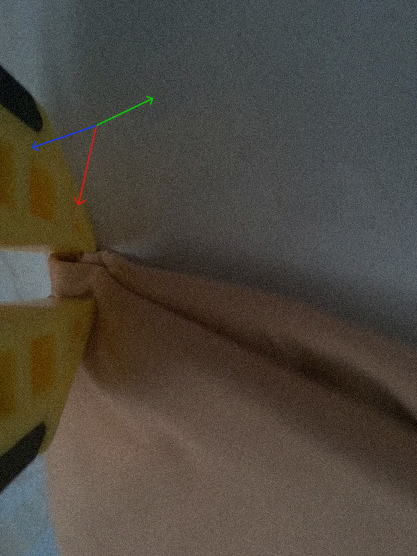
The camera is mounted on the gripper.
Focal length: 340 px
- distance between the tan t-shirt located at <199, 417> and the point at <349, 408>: 3.5 centimetres
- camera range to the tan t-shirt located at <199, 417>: 8.2 centimetres
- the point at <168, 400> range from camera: 8.5 centimetres
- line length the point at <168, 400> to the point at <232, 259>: 4.1 centimetres
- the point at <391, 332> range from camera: 5.7 centimetres
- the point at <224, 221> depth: 6.7 centimetres
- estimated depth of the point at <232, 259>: 6.9 centimetres
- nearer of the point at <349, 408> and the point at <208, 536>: the point at <349, 408>
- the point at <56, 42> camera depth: 7.2 centimetres
